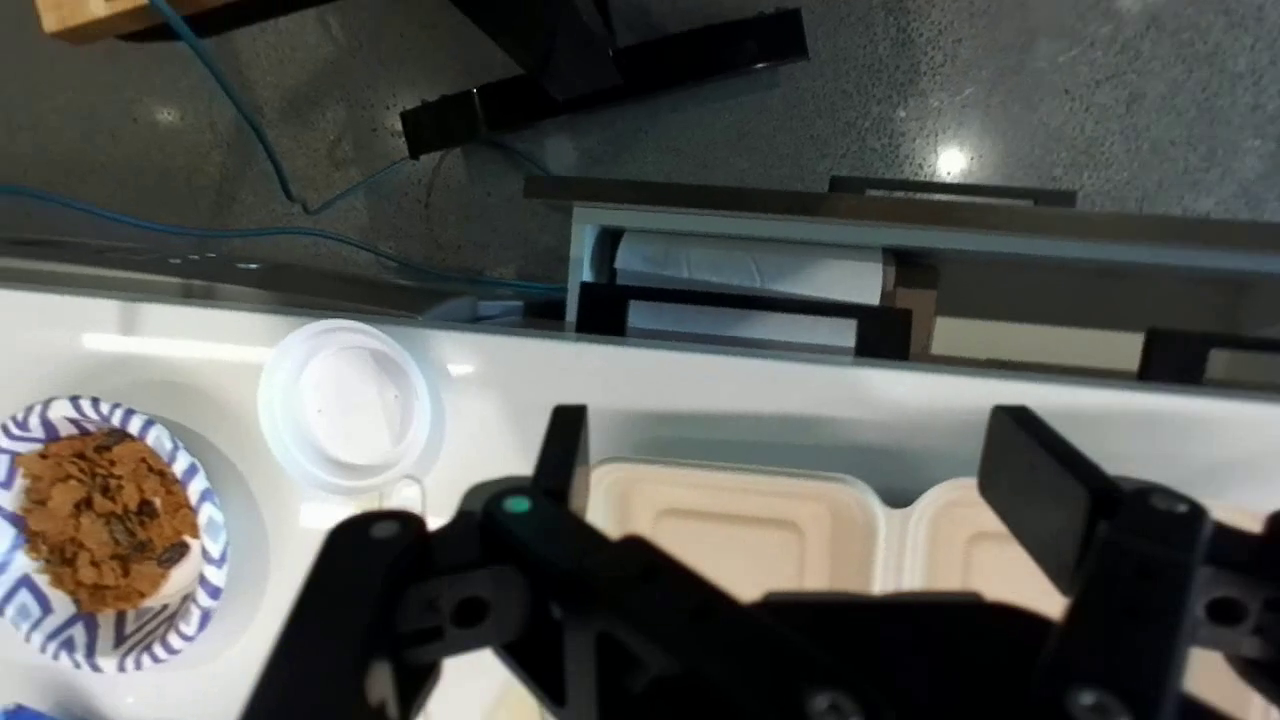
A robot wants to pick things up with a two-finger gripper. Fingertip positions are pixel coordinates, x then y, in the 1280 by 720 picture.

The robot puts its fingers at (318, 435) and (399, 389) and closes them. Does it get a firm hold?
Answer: No

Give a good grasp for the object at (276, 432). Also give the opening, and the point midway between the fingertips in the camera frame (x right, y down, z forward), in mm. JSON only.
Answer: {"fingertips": [[250, 335], [336, 422]], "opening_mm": 67, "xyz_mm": [-190, 9, 397]}

